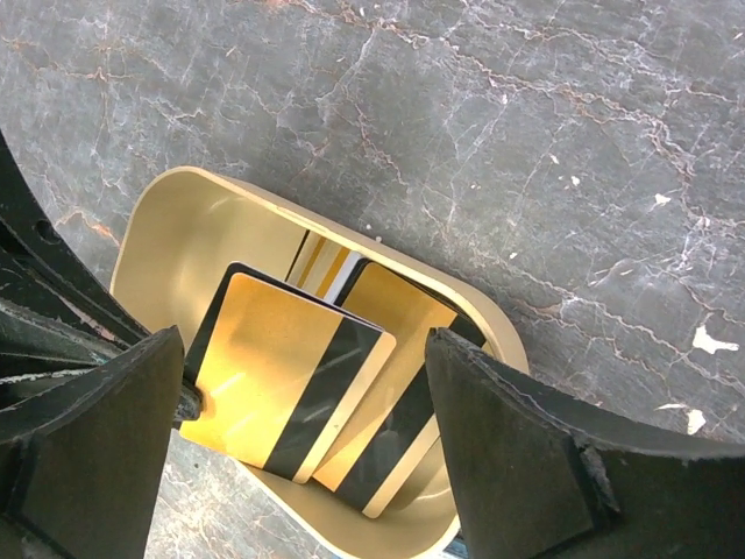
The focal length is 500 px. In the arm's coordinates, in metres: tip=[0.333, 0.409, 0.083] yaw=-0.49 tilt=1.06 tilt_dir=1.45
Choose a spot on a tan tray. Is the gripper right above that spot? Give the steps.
Tan tray: at (210, 221)
Spot straight below the gripper: (317, 336)
Offset right in the picture ≈ -0.103 m
Offset up in the picture ≈ 0.055 m
Picture right, in the arm's axes = (cos(yaw), sin(yaw)) = (cos(-0.49), sin(-0.49)) = (0.882, -0.471)
Picture up, in the arm's axes = (-sin(yaw), cos(yaw)) = (0.471, 0.882)
Move = offset right · picture right + offset up · picture up = -0.103 · (0.882, -0.471) + 0.055 · (0.471, 0.882) = (-0.065, 0.097) m
Goal = tip + move = (0.333, 0.409) + (-0.065, 0.097) = (0.268, 0.506) m
Length of the move = √((-0.065)² + 0.097²) = 0.117 m
Lined up (within 0.02 m)? 0.117 ≥ 0.02, so no
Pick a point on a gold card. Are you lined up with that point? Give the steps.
Gold card: at (284, 360)
Spot straight below the gripper: (317, 336)
Offset right in the picture ≈ -0.014 m
Offset up in the picture ≈ -0.008 m
Picture right, in the arm's axes = (cos(yaw), sin(yaw)) = (cos(-0.49), sin(-0.49)) = (0.882, -0.471)
Picture up, in the arm's axes = (-sin(yaw), cos(yaw)) = (0.471, 0.882)
Move = offset right · picture right + offset up · picture up = -0.014 · (0.882, -0.471) + (-0.008) · (0.471, 0.882) = (-0.016, 0.000) m
Goal = tip + move = (0.333, 0.409) + (-0.016, 0.000) = (0.317, 0.409) m
Length of the move = √((-0.016)² + 0.000²) = 0.016 m
Lined up (within 0.02 m)? 0.016 < 0.02, so yes
